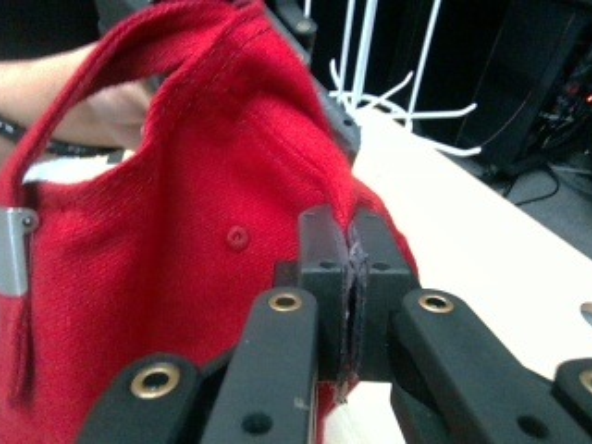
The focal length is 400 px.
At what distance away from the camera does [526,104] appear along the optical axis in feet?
5.035

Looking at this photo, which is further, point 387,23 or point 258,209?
point 387,23

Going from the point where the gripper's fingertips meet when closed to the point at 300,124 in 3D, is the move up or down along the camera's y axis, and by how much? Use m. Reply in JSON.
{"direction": "up", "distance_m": 0.033}

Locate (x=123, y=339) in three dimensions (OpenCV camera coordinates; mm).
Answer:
(-46, 31, 107)

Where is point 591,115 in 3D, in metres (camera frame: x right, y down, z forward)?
(1.326, -0.478, 1.786)

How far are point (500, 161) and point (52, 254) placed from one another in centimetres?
189.1

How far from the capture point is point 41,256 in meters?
0.092

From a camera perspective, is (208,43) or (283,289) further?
(208,43)

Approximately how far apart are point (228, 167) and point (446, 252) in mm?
463

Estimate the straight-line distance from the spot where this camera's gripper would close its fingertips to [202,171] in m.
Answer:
0.042

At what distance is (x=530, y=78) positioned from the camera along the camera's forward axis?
1479 millimetres

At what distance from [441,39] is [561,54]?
410mm

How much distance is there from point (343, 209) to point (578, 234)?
182.4 cm

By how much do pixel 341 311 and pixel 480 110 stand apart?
1.837 metres

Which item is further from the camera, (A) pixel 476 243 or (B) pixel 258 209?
(A) pixel 476 243

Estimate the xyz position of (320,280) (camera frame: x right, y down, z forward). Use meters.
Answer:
(0.005, 0.011, 0.079)

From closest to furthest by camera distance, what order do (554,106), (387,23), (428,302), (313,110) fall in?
(428,302) → (313,110) → (387,23) → (554,106)

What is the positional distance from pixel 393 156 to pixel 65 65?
55.0 centimetres

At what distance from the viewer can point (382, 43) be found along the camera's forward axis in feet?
5.206

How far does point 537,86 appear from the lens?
4.830 ft

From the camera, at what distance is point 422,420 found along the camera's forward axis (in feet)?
0.220

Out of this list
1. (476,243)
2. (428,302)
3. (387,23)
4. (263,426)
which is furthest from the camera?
(387,23)

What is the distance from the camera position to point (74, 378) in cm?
9.8

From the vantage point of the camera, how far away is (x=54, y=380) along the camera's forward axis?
0.321 ft

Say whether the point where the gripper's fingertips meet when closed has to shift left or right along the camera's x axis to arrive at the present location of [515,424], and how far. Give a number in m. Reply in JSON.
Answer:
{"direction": "right", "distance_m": 0.016}

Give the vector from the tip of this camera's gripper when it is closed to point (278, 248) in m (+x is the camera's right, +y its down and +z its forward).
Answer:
(-0.015, 0.002, 0.018)

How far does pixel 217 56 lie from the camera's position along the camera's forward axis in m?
0.101
